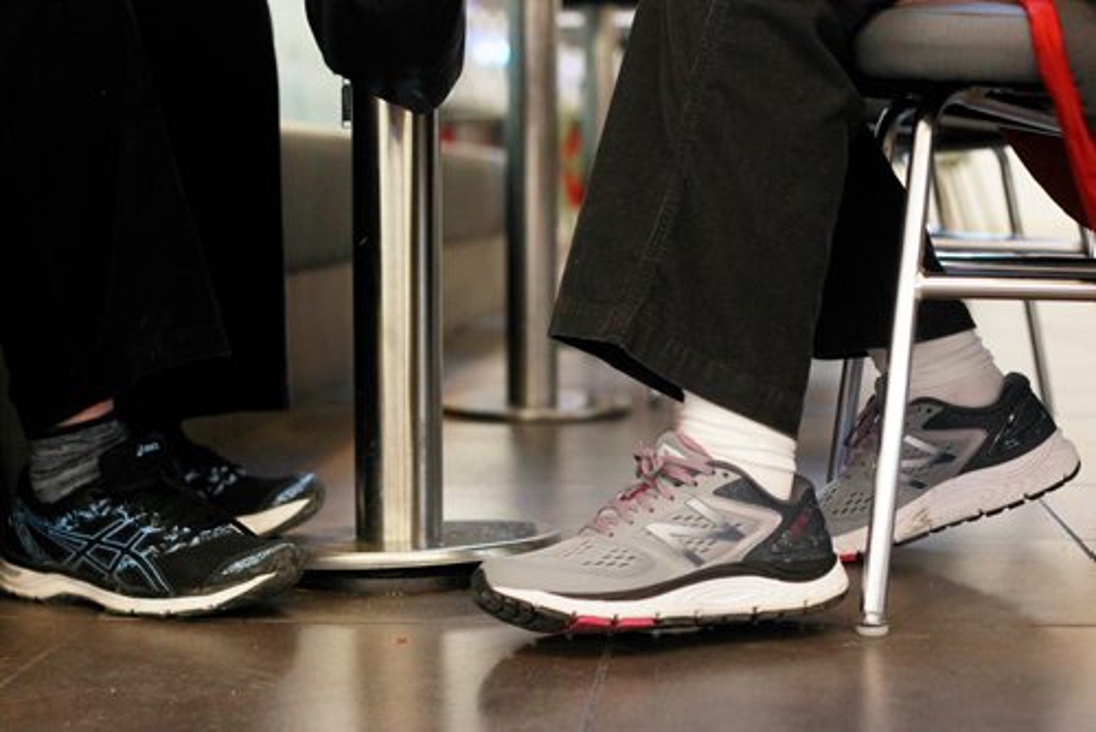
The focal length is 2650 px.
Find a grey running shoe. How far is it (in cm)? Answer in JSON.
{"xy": [671, 553], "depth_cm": 187.6}
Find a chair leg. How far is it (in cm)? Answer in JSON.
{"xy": [897, 375], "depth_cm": 190.3}
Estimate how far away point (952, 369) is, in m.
2.143
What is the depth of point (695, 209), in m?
1.834
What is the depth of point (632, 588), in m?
1.857
